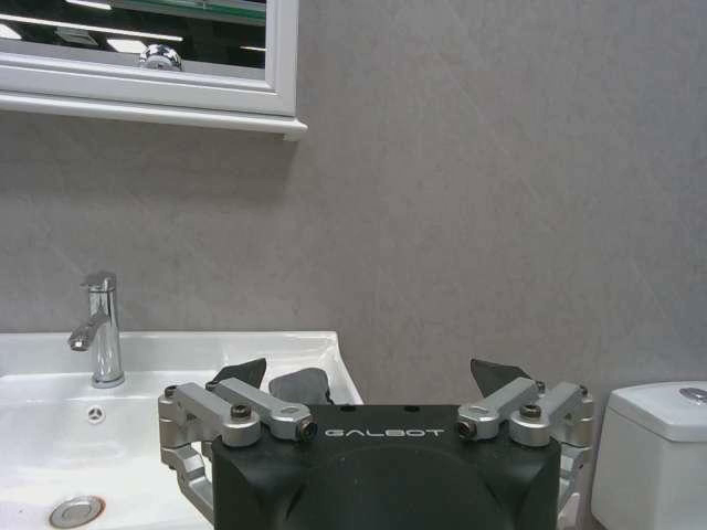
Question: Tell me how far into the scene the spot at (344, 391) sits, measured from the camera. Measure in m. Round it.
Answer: 0.67 m

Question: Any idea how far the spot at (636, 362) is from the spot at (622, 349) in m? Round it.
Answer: 0.06 m

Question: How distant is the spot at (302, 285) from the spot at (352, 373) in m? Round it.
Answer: 0.22 m

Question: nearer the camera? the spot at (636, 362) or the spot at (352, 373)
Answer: the spot at (352, 373)

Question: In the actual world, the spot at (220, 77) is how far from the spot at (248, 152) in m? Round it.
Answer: 0.14 m

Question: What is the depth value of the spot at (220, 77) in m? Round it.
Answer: 0.66 m

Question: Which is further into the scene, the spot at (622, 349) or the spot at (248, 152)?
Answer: the spot at (622, 349)

